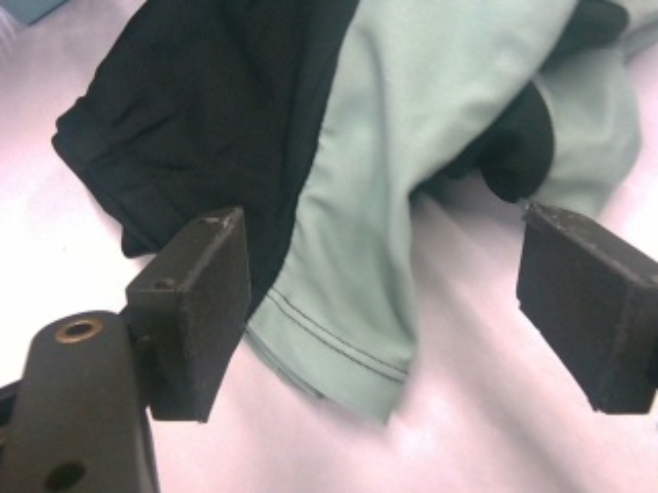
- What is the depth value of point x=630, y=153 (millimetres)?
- Approximately 138 mm
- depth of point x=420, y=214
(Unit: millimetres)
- Approximately 166 mm
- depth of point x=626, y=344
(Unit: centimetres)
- Approximately 6.9 cm
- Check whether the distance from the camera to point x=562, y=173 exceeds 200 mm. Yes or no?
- No
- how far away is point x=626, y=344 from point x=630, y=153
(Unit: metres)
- Approximately 0.096 m
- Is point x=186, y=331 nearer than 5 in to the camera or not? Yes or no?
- Yes
